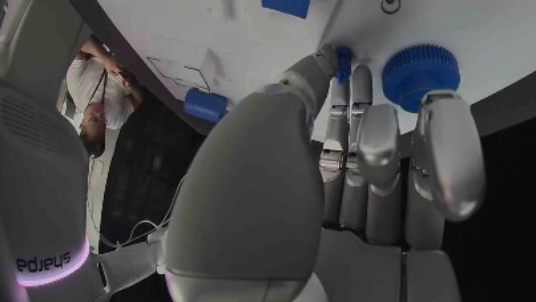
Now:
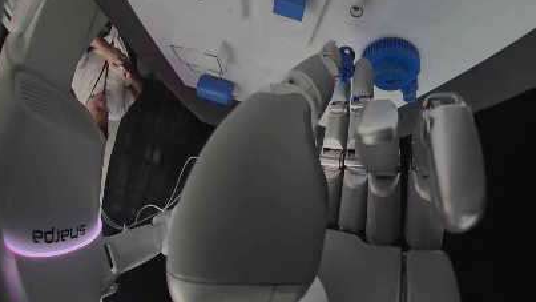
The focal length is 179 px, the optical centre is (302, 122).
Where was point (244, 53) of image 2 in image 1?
[233, 65]
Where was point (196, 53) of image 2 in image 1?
[177, 66]
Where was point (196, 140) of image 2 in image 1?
[196, 149]
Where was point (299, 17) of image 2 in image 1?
[303, 13]
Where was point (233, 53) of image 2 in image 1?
[221, 65]
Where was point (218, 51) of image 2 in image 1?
[202, 62]
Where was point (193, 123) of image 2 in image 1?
[191, 133]
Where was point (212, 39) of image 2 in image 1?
[192, 48]
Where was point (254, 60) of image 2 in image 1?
[247, 73]
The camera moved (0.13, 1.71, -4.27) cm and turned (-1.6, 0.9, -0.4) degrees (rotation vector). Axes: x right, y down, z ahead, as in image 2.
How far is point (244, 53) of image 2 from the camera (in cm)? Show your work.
In image 1: (233, 65)
Lens distortion: too large to triangulate
Estimated depth ~ 20.5 cm
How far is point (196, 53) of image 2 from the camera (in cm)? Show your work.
In image 1: (177, 66)
Lens distortion: too large to triangulate
Estimated depth ~ 18.5 cm
